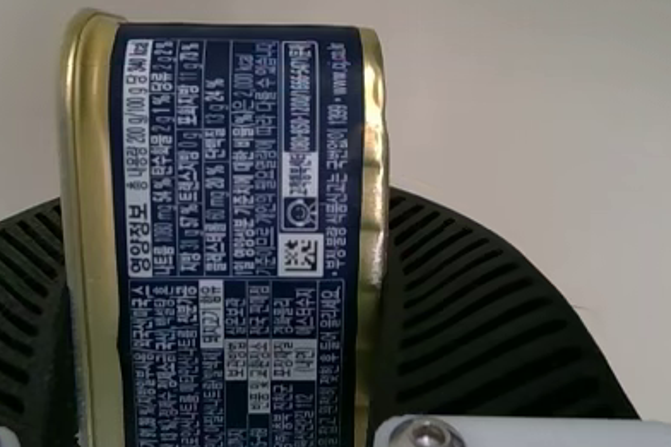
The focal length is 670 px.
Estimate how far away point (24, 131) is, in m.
0.262
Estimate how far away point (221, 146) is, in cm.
9.7
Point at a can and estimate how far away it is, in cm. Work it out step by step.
Position in the image: (223, 146)
Edges: (69, 280), (383, 270)
Size in pixels = sqrt((383 - 69)**2 + (280 - 270)**2) = 314 px
Real size ~ 4.7 cm
Distance from the camera = focal length * real size / size in pixels = 670 * 4.7 / 314 = 10.0 cm
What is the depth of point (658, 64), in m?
0.228
